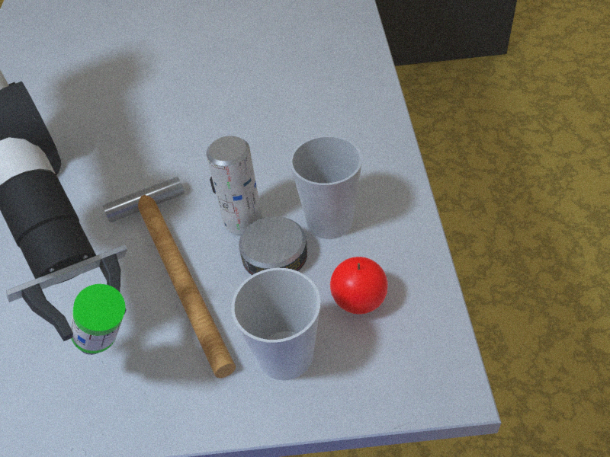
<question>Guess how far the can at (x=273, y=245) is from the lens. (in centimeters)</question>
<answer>It's about 79.5 centimeters away.</answer>
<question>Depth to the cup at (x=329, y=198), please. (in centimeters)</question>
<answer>Depth: 76.8 centimeters.</answer>
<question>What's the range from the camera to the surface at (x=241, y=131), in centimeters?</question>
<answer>Maybe 99.7 centimeters.</answer>
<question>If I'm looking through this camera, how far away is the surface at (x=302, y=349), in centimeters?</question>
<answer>It's roughly 66.0 centimeters from the lens.</answer>
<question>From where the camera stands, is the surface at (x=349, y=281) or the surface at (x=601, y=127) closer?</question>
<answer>The surface at (x=349, y=281) is closer.</answer>
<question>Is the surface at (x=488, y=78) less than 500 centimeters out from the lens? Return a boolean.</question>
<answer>True</answer>
